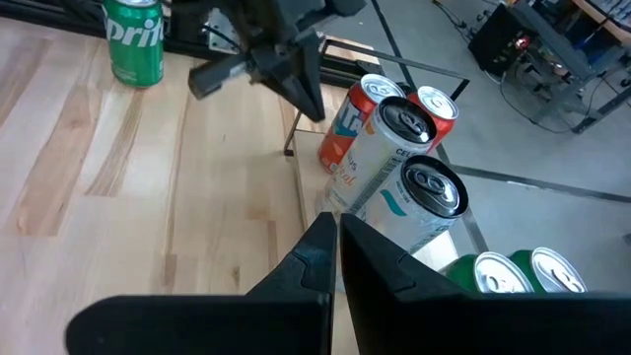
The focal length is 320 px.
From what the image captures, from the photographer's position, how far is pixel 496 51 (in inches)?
120.17

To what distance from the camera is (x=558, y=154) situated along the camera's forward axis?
263.5 cm

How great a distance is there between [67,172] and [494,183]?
88.85 inches

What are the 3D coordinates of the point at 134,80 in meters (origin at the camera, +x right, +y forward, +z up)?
(-0.247, 0.436, 0.130)

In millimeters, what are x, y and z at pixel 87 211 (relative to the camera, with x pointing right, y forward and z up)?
(-236, 329, -38)

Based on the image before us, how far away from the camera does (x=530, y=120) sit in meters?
2.848

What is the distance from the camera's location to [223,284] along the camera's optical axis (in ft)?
1.090

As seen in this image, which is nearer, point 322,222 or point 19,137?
point 322,222

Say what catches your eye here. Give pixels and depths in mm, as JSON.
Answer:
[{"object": "white cans", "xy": [409, 197], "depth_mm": 214}]

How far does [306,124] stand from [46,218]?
350 mm

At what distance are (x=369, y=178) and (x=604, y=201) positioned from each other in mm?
3046

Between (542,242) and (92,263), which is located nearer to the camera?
(92,263)

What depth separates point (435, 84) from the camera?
8.746 feet

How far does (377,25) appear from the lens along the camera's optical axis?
3012mm

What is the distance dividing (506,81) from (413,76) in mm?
1242

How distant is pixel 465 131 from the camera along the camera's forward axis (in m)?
2.359

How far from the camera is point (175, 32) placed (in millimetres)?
509

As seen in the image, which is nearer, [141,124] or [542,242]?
[141,124]
